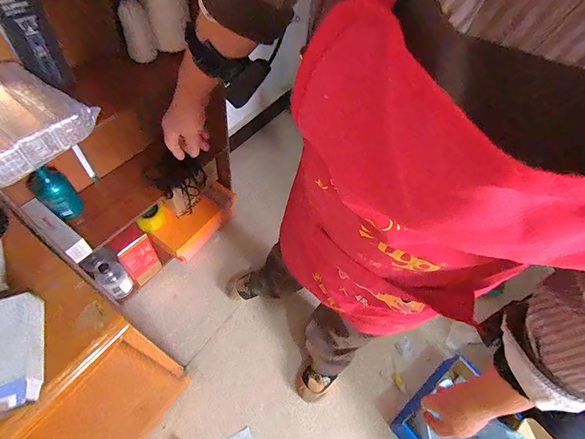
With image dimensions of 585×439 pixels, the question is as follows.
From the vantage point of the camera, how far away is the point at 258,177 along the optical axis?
1.507m

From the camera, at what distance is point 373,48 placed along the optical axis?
0.158 meters

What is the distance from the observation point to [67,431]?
2.351 ft

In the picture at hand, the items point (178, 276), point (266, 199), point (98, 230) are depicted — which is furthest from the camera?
point (266, 199)

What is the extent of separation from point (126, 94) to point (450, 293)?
30.32 inches

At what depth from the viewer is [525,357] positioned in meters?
0.328

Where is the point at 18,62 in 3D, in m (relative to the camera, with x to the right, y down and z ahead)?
(-0.496, -0.284, 0.591)

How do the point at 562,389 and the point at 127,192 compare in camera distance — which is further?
the point at 127,192

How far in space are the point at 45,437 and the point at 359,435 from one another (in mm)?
780

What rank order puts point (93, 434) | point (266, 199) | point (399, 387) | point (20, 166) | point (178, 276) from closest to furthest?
point (20, 166), point (93, 434), point (399, 387), point (178, 276), point (266, 199)

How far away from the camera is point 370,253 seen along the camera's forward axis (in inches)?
14.85

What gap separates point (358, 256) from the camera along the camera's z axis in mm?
408

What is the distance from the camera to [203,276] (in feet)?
3.837

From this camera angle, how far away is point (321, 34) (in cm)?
18.1

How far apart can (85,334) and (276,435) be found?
0.746 m

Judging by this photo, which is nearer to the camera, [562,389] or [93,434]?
[562,389]

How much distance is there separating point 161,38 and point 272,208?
0.829 meters

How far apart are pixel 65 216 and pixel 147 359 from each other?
427mm

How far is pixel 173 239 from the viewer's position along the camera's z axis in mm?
1109

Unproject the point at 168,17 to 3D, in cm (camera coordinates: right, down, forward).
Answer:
(-26.6, -43.3, 70.3)

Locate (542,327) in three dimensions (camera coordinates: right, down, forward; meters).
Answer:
(0.235, 0.102, 0.308)

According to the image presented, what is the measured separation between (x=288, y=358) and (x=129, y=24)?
0.990m

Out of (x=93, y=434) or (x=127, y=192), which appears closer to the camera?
(x=93, y=434)
